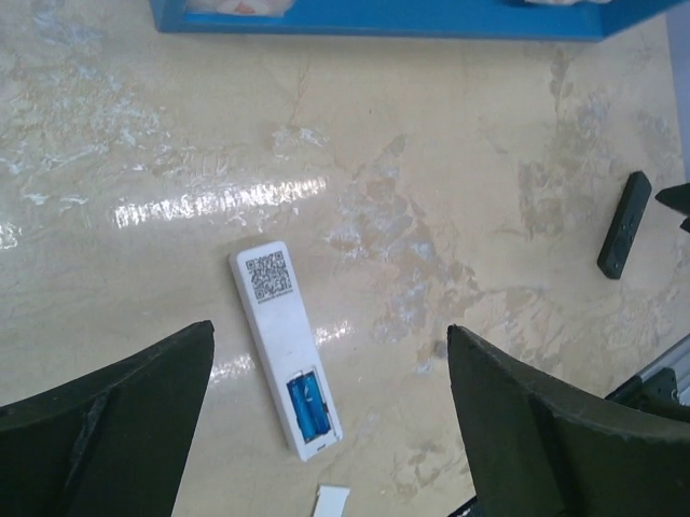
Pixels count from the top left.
Operator: Okay, the surface at 233,449 versus the surface at 355,249: which one's closer to the camera?
Robot: the surface at 233,449
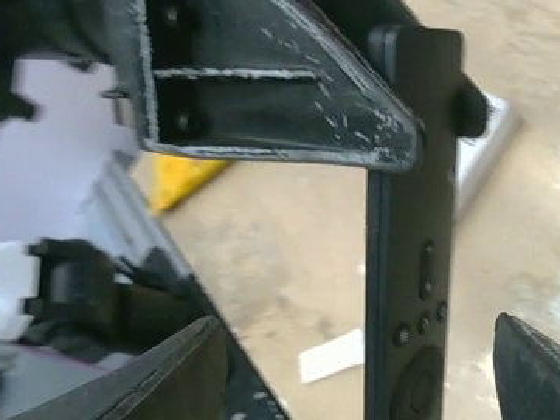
Operator: Okay, the surface at 180,411 versus the surface at 179,134: which one's closer to the camera?
Robot: the surface at 180,411
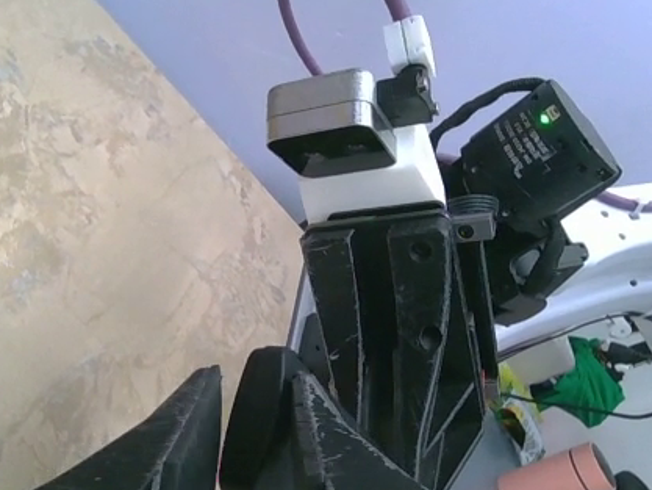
Operator: Okay, the surface at 116,446 versus the surface at 419,5: which one's closer to the camera?
Robot: the surface at 116,446
